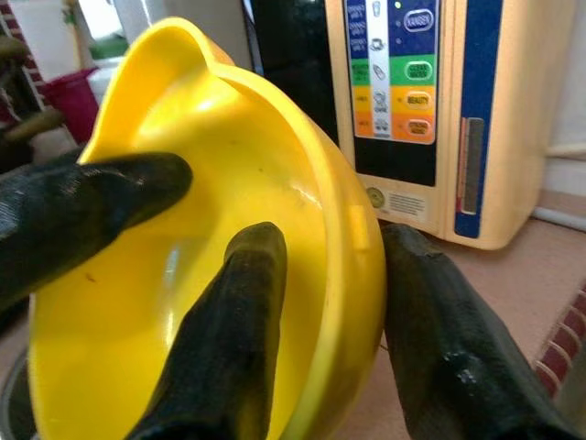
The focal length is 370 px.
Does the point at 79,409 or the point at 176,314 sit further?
the point at 176,314

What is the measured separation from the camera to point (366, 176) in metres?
0.31

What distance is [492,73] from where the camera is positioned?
212mm

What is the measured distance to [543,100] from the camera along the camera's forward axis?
24.3 centimetres

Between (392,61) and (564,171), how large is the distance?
225 millimetres

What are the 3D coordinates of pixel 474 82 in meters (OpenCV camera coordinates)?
(0.110, -0.079, 0.220)

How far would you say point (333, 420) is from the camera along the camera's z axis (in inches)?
2.66

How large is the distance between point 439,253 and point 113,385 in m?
0.13

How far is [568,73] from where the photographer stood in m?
0.32

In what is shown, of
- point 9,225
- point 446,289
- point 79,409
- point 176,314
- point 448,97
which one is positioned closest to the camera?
point 446,289

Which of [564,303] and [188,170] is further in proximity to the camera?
[564,303]

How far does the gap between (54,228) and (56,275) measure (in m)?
0.02

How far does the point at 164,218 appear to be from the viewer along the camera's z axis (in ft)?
0.50

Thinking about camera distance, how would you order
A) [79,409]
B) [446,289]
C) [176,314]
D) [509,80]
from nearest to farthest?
[446,289], [79,409], [176,314], [509,80]

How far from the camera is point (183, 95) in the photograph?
12.8cm

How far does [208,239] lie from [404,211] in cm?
18.8

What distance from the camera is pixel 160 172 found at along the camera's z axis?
13.5cm

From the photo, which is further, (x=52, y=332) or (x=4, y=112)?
(x=4, y=112)

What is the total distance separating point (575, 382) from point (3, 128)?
531 mm

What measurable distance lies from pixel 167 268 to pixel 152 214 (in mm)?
32

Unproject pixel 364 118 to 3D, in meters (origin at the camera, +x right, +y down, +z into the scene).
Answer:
(0.057, -0.073, 0.284)

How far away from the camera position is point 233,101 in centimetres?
12.0

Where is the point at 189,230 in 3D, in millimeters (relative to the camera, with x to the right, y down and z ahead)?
(-43, 7, 156)
